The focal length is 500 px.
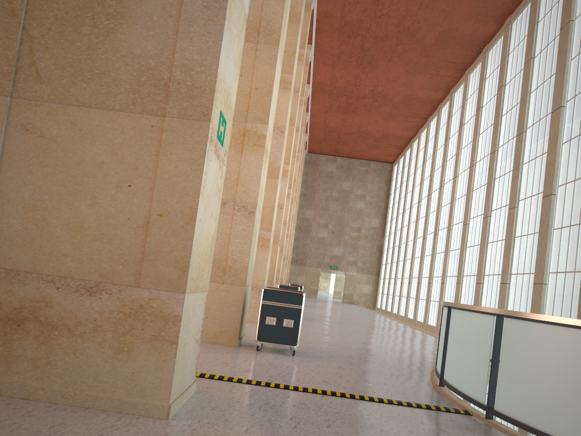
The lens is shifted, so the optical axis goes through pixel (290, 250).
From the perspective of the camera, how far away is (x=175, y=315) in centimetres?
588

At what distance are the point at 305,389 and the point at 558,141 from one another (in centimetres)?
1662

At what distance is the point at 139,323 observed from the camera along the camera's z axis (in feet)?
19.3

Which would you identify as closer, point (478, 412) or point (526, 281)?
point (478, 412)

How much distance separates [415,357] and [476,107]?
68.5 feet

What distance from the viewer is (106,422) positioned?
17.7 feet

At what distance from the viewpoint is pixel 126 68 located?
6.10 metres

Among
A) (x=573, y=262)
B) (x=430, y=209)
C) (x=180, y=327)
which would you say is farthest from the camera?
(x=430, y=209)

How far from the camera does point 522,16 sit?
83.3 ft

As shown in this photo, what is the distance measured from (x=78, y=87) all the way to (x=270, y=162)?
529 inches

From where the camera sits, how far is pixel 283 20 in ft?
42.8

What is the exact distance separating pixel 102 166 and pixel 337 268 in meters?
54.4

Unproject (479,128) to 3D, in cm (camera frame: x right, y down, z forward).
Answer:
(1116, -723, 2969)

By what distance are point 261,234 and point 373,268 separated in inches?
1654

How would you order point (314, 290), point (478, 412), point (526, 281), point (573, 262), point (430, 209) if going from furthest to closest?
1. point (314, 290)
2. point (430, 209)
3. point (526, 281)
4. point (573, 262)
5. point (478, 412)

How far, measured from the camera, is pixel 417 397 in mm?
8994

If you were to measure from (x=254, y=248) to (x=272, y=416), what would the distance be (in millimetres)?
7267

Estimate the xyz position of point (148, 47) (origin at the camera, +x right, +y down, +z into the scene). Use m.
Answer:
(-1.72, -2.48, 6.11)

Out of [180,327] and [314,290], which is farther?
[314,290]

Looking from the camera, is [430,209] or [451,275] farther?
[430,209]

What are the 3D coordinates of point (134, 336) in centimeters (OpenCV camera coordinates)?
(-182, 100, 587)

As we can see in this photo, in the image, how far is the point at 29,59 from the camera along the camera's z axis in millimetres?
6129

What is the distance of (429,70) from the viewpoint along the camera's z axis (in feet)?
113
